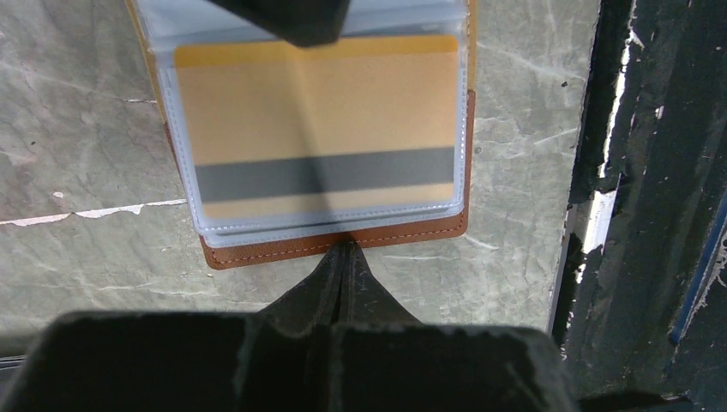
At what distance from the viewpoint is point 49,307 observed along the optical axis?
0.487 feet

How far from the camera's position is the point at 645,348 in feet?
0.646

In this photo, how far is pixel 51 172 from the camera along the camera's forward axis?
12.6 centimetres

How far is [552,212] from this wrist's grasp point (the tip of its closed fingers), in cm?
8.8

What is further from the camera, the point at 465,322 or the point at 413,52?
the point at 465,322

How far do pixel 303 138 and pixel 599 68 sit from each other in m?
0.109

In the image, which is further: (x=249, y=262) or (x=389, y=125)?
(x=249, y=262)

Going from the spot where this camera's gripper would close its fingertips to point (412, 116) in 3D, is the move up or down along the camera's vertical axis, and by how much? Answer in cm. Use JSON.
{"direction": "up", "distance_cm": 4.7}

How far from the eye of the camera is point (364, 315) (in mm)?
78

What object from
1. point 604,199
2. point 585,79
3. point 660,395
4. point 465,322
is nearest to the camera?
point 585,79

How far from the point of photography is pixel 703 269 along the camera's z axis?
174 mm

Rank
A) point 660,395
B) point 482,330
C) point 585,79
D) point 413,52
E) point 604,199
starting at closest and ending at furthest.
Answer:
1. point 482,330
2. point 413,52
3. point 585,79
4. point 604,199
5. point 660,395

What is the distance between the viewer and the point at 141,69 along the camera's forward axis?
4.57 inches

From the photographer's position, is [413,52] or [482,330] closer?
[482,330]

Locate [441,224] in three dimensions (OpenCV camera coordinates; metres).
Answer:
(0.031, 0.006, 0.147)

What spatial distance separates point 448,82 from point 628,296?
0.147 metres

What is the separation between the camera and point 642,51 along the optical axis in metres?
0.130

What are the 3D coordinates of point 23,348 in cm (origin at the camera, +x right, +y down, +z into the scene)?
(-14.3, 5.9, 15.4)

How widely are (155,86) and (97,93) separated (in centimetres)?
2.1

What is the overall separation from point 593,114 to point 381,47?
88 millimetres

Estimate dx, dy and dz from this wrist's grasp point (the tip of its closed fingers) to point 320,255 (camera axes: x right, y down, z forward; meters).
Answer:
(-0.011, 0.002, 0.003)

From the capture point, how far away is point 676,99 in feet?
0.457

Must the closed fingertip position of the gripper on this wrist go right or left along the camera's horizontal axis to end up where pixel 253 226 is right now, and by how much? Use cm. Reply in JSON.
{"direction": "left", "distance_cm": 3.2}

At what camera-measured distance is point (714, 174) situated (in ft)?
0.509

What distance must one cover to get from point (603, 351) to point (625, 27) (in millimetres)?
159

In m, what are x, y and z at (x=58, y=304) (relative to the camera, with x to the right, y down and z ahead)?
(-0.123, 0.039, 0.148)

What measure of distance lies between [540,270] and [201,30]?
0.163 m
